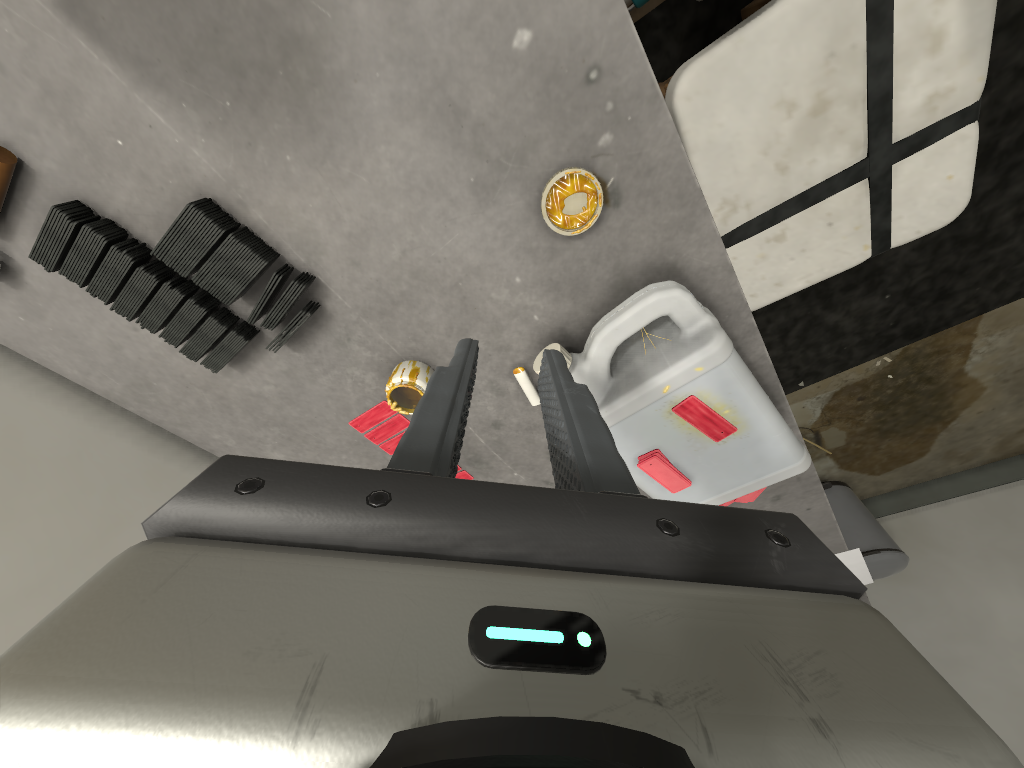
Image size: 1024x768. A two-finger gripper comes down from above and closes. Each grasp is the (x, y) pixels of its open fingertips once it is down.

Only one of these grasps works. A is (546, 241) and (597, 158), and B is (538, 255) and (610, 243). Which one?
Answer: A

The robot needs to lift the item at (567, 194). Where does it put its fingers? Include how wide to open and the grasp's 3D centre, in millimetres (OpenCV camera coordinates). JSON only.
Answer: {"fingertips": [[533, 223], [611, 175]], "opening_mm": 84, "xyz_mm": [58, -180, 352]}

